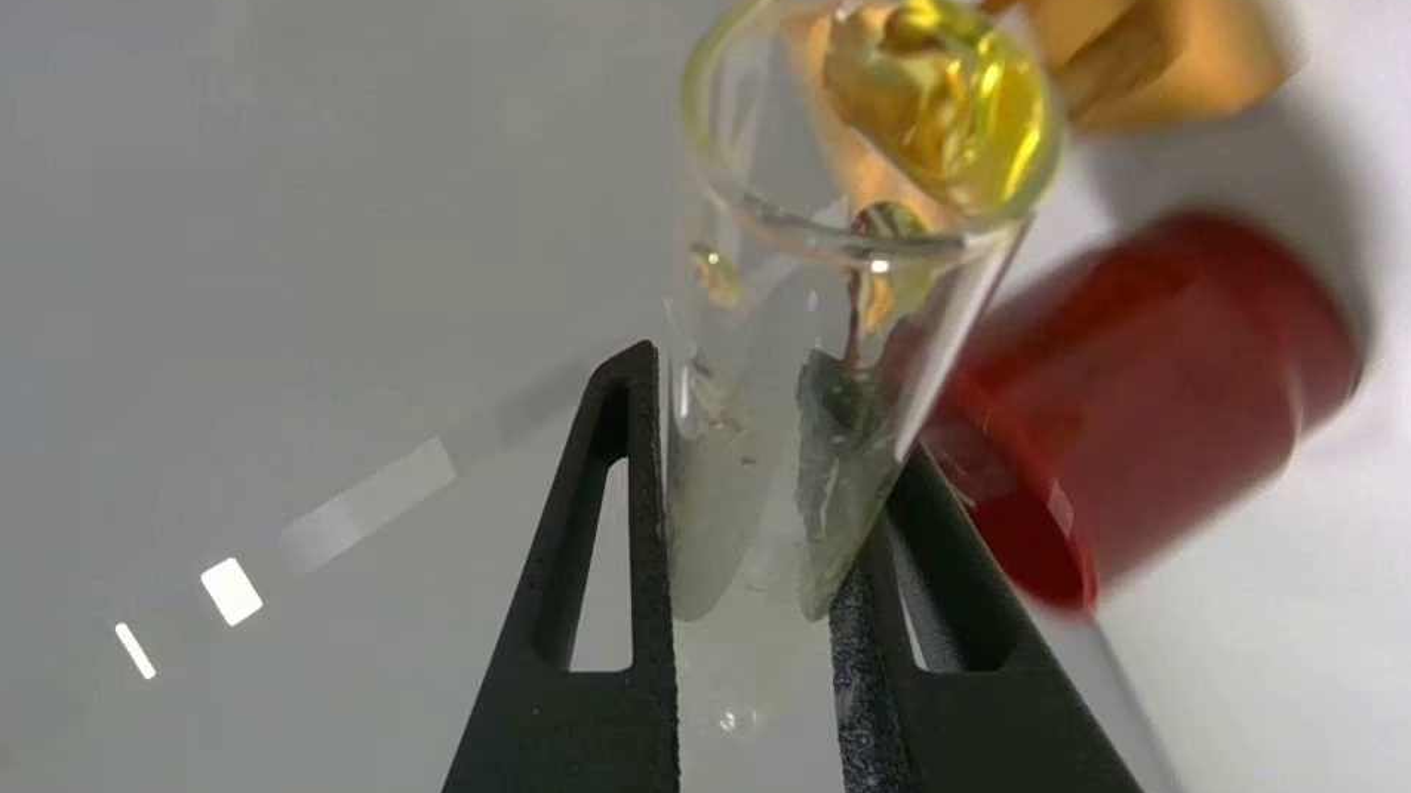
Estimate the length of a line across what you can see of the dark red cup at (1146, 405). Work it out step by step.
Physical span: about 7.1 cm
Edge pixels: (1051, 275), (1222, 508)
Span in pixels = sqrt((1222 - 1051)^2 + (508 - 275)^2) = 289 px
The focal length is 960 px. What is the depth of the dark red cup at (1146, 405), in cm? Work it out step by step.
Depth = focal length * physical span / span in pixels = 960 * 7.1 / 289 = 23.6 cm
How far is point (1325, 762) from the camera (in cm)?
35.5
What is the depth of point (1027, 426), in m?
0.217
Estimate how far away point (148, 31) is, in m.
0.365
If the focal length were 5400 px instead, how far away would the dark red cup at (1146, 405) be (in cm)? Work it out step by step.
Depth = focal length * physical span / span in pixels = 5400 * 7.1 / 289 = 132.7 cm
